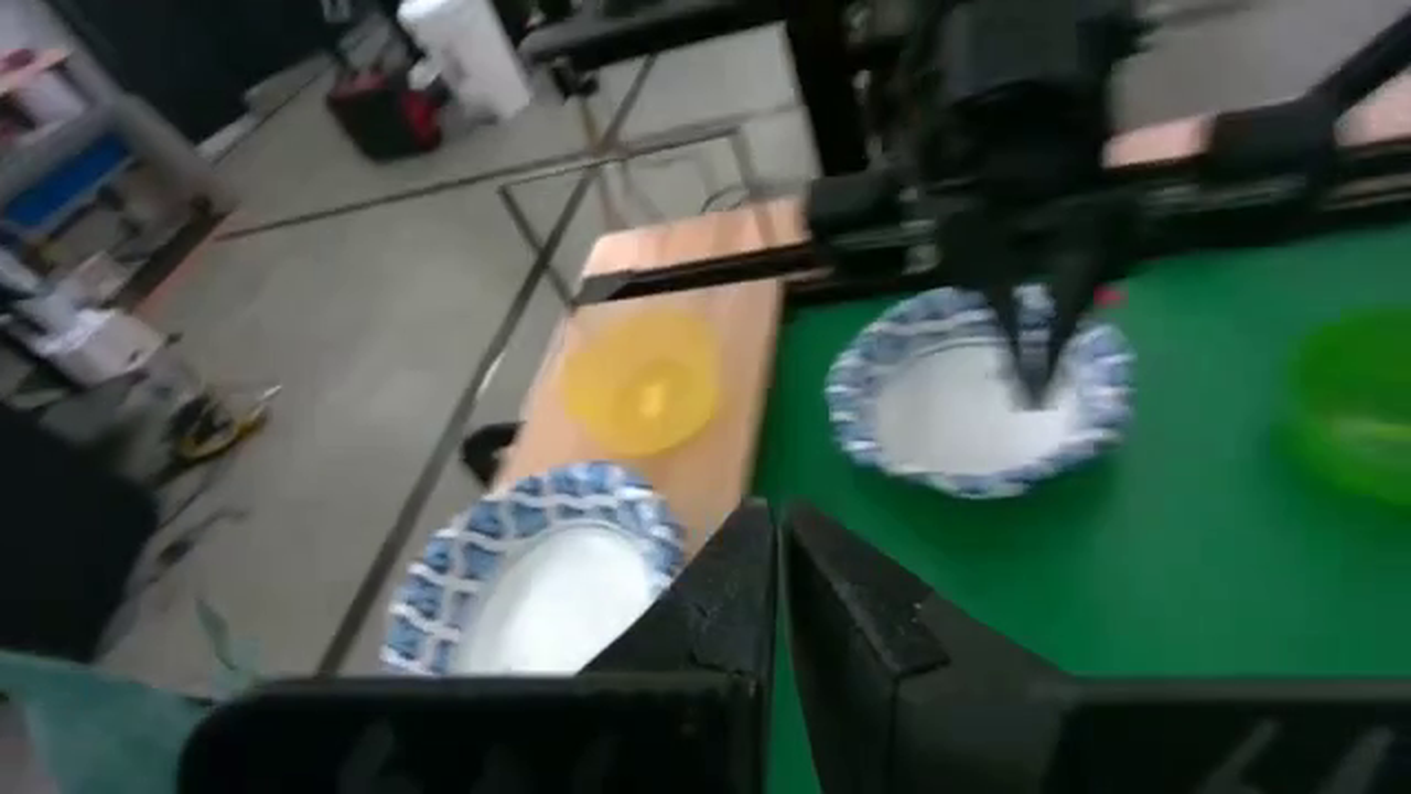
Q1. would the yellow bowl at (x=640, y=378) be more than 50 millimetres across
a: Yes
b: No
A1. a

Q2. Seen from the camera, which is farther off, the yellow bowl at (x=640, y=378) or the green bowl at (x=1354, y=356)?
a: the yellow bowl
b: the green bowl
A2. a

